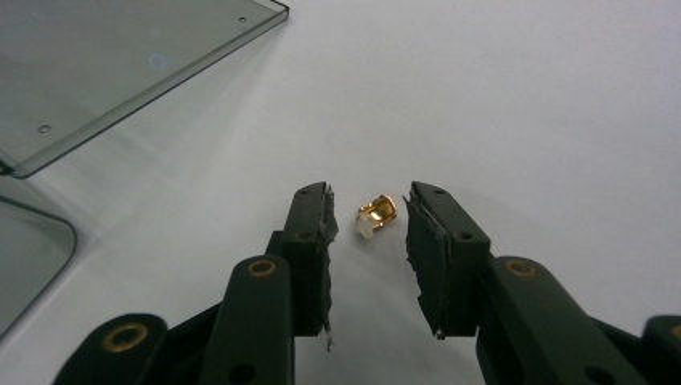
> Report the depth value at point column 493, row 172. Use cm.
The depth is 13.1 centimetres.
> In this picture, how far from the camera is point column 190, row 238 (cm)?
Looks like 12.9 centimetres.
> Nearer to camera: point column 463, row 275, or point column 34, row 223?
Point column 463, row 275, I think.
